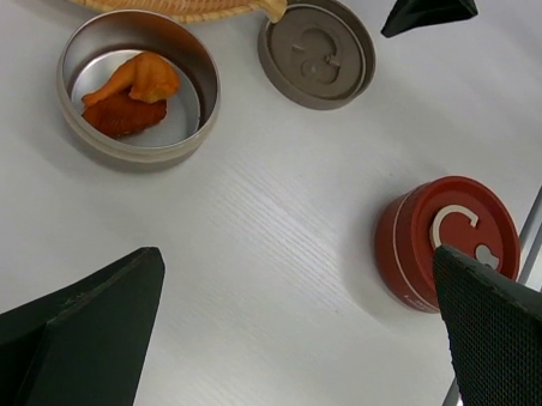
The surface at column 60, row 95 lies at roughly 32 centimeters from the camera.
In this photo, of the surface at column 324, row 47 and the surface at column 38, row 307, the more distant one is the surface at column 324, row 47.
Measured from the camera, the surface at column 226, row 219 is 38 centimeters away.
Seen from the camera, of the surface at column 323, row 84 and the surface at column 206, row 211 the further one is the surface at column 323, row 84.
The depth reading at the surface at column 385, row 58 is 48 centimeters.
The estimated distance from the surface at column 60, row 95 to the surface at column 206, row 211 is 13 centimeters.
